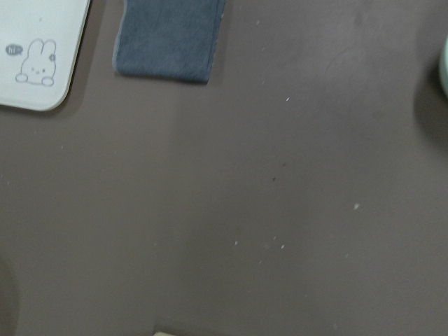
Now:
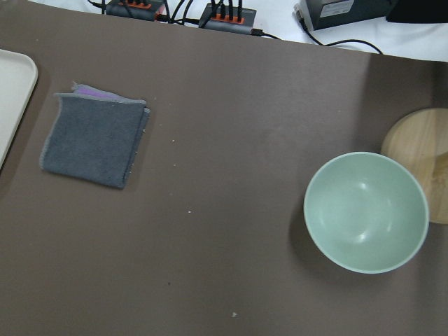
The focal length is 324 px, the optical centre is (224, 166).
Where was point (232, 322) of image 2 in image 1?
[355, 214]
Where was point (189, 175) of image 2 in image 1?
[282, 58]
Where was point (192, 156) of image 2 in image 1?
[282, 36]
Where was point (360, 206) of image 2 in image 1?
out of view
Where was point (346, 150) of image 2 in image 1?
out of view
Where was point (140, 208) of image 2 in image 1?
[229, 102]
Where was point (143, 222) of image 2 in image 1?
[235, 117]
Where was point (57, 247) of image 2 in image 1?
[143, 153]
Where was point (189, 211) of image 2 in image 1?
[287, 99]
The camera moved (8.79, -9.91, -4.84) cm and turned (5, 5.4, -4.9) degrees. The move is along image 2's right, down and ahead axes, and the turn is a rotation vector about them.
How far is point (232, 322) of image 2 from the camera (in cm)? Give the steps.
Same point in image 1: (355, 214)
Lens distortion: small
Without the rotation = (355, 214) rotated by (-5, -5.4, 4.9) degrees = (317, 251)
Parallax in x = 317 - 232 = 85 px
Pixels from centre = 317 - 224 = 93 px
Depth = (focal length * move right - pixels from centre * move ahead) / parallax = (324 * 8.79 - 93 * (-4.84)) / 85 = (2847.96 - (-450.12)) / 85 = 3298.08 / 85 = 38.8 cm
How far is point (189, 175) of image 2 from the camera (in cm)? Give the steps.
Same point in image 1: (282, 58)
Lens distortion: small
Without the rotation = (282, 58) rotated by (-5, -5.4, 4.9) degrees = (257, 94)
Parallax in y = 94 - 175 = -81 px
Pixels from centre = 94 - 166 = -72 px
Depth = (focal length * move down - pixels from centre * move ahead) / parallax = (324 * (-9.91) - (-72) * (-4.84)) / (-81) = (-3210.84 - 348.48) / (-81) = -3559.32 / (-81) = 43.9 cm
